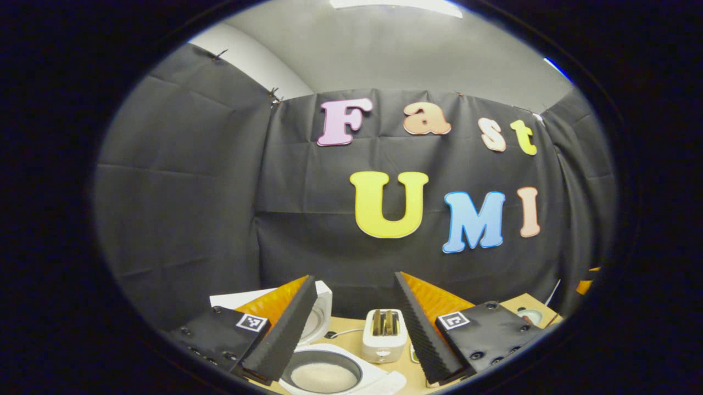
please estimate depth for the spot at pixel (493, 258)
24.7 inches
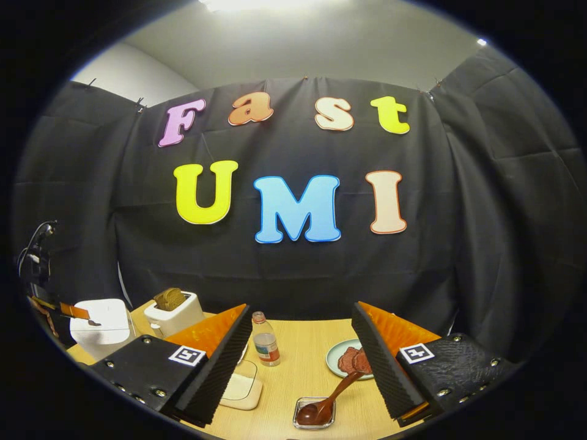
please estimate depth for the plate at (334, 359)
16.6 inches
